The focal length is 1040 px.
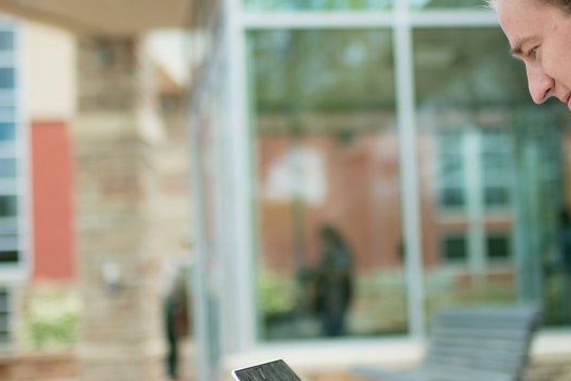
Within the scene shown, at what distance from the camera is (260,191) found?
773cm

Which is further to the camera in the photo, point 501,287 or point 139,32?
point 139,32

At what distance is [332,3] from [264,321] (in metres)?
2.32

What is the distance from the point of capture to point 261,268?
7579 millimetres

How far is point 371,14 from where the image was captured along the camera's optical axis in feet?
24.8

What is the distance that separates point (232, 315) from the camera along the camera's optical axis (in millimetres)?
8081

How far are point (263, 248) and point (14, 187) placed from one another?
17784 mm

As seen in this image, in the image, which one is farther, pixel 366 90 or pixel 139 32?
pixel 139 32

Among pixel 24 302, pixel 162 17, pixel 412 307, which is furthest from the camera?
pixel 24 302

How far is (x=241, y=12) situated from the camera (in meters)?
7.50

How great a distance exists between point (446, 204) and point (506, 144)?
2.37ft

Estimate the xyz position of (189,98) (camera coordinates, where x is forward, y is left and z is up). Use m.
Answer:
(12.44, 1.13, 1.08)

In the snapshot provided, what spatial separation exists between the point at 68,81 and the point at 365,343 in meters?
18.4

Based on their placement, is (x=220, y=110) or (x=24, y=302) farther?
(x=24, y=302)

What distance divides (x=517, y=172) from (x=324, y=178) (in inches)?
64.2

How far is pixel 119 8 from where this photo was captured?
11.4 meters

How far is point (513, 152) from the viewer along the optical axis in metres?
8.63

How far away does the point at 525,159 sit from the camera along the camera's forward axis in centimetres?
849

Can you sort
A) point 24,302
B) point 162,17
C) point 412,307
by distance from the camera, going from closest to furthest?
point 412,307
point 162,17
point 24,302

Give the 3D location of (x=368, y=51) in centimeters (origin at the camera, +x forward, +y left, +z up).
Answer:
(773, -62, 103)

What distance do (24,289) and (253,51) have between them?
56.3 feet

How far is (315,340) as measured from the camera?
293 inches

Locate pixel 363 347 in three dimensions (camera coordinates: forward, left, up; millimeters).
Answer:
(7325, -550, -1101)
